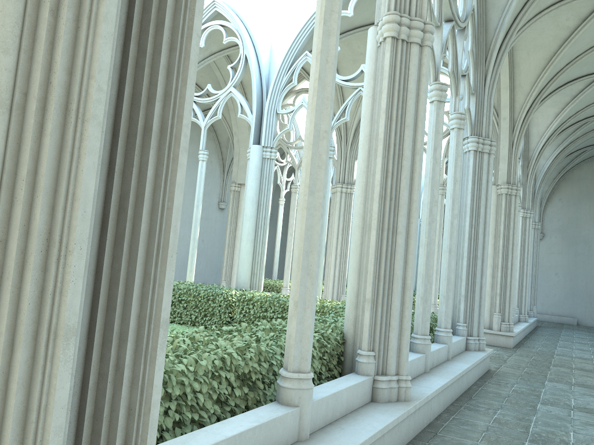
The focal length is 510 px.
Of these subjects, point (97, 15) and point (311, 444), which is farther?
point (311, 444)

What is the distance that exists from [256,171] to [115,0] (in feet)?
31.3

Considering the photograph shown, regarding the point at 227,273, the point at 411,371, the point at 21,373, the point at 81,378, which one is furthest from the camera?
the point at 227,273

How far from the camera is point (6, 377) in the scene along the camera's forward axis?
152cm

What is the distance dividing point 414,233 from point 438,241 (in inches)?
370

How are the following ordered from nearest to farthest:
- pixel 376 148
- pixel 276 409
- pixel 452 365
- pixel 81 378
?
1. pixel 81 378
2. pixel 276 409
3. pixel 376 148
4. pixel 452 365

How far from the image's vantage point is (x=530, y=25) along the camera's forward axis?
980cm

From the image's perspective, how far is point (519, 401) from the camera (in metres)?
6.83

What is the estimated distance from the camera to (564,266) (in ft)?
77.8

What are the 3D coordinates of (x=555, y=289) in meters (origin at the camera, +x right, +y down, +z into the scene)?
(11.94, 3.10, 23.77)

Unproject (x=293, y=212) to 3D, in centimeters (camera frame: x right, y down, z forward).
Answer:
(-10, -32, 1626)

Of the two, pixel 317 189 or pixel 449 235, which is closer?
pixel 317 189

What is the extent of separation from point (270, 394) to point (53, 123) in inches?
111

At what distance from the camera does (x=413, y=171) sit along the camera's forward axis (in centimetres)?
503

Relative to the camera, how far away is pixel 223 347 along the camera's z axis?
3.86 metres

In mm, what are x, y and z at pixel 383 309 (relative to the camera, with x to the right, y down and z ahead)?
(815, 821, 4837)

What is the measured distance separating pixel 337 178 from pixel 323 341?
36.4ft

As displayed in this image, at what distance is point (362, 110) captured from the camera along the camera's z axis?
17.4ft

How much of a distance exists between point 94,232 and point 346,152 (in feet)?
45.8

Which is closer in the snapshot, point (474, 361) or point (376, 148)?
point (376, 148)

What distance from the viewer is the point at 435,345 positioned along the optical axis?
7253mm

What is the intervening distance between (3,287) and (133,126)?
73 cm

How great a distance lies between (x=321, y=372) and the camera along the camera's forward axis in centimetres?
467
